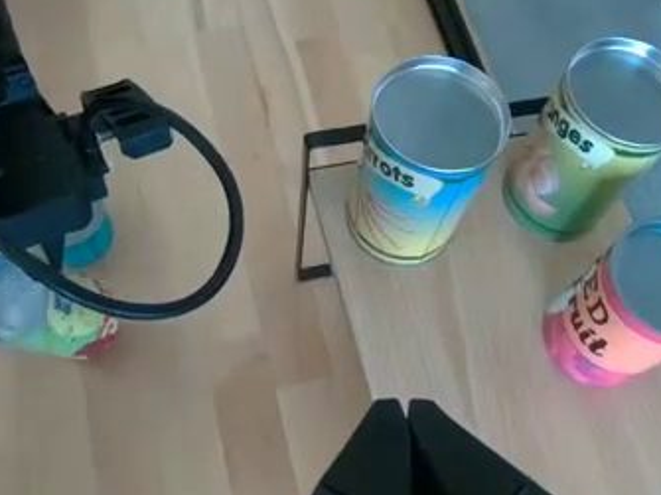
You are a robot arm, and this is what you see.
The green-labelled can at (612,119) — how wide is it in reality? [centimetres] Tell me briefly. The green-labelled can at (612,119) is roughly 6.1 cm across.
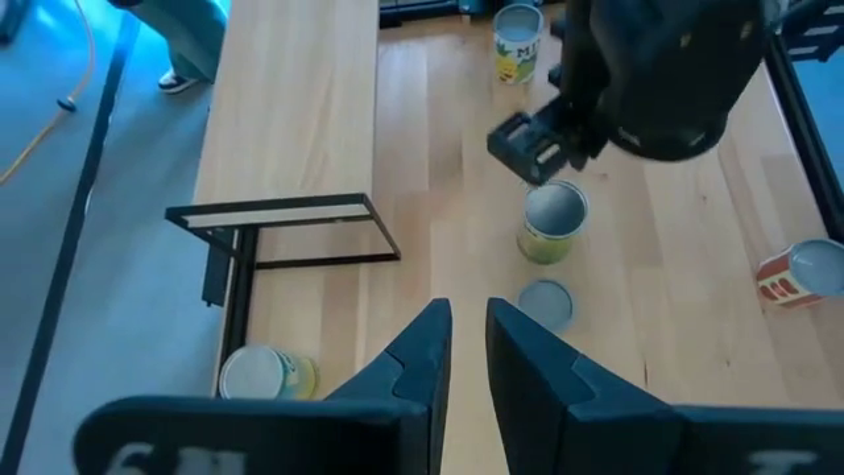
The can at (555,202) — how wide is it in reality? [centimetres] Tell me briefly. The can at (555,202) is roughly 5.9 cm across.
